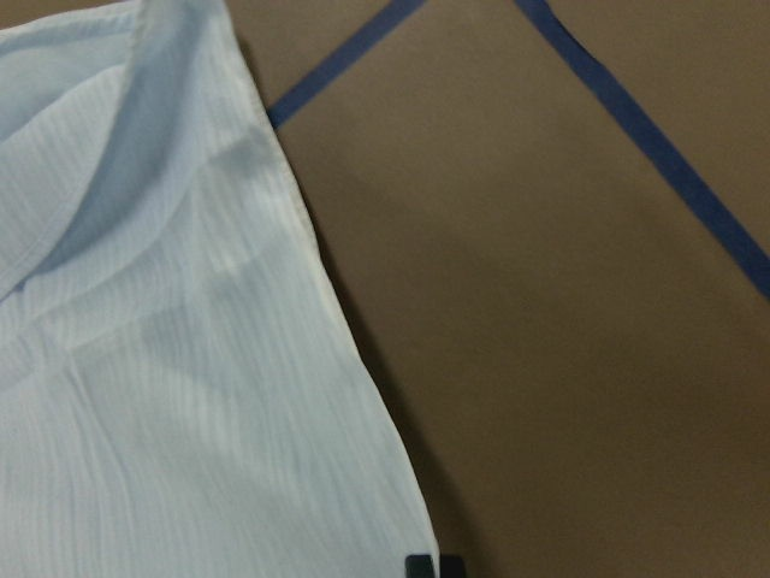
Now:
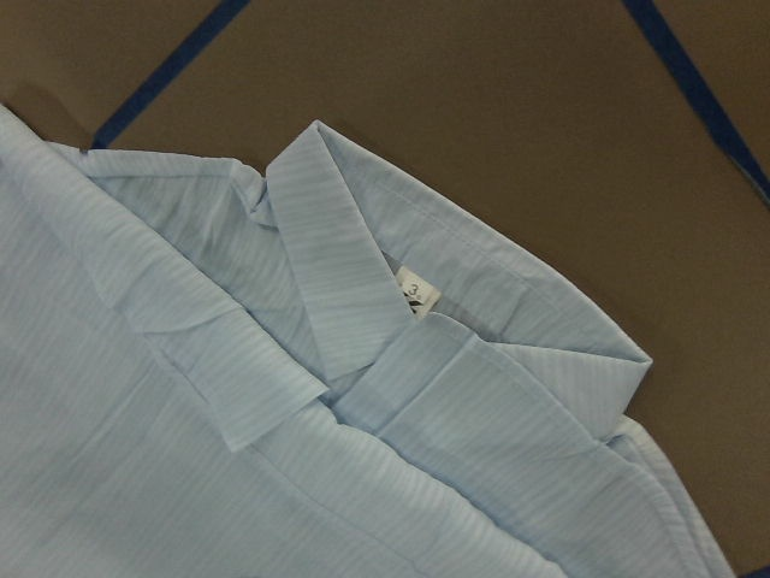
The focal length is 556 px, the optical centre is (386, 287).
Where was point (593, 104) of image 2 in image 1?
[612, 259]
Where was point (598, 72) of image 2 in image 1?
[615, 223]
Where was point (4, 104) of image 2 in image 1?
out of view
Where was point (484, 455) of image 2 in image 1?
out of view
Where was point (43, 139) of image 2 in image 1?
out of view
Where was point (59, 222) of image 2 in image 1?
out of view
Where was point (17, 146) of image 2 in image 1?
out of view
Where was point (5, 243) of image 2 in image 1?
out of view
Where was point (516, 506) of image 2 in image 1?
out of view
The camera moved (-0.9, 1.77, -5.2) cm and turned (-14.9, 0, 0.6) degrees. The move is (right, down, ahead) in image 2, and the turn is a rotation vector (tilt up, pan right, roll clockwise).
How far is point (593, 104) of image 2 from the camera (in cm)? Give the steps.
Same point in image 1: (612, 259)
Lens distortion: small
Without the rotation = (612, 259) rotated by (14.9, 0, -0.6) degrees = (622, 106)
Disparity in x = 622 - 593 = 29 px
Pixels from centre = 622 - 386 = 236 px
Depth = (focal length * move right - pixels from centre * move ahead) / disparity = (556 * (-0.9) - 236 * (-5.2)) / 29 = (-500.4 - (-1227.2)) / 29 = 726.8 / 29 = 25.1 cm
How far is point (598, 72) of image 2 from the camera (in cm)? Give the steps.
Same point in image 1: (615, 223)
Lens distortion: small
Without the rotation = (615, 223) rotated by (14.9, 0, -0.6) degrees = (629, 66)
Disparity in x = 629 - 598 = 31 px
Pixels from centre = 629 - 386 = 243 px
Depth = (focal length * move right - pixels from centre * move ahead) / disparity = (556 * (-0.9) - 243 * (-5.2)) / 31 = (-500.4 - (-1263.6)) / 31 = 763.2 / 31 = 24.6 cm
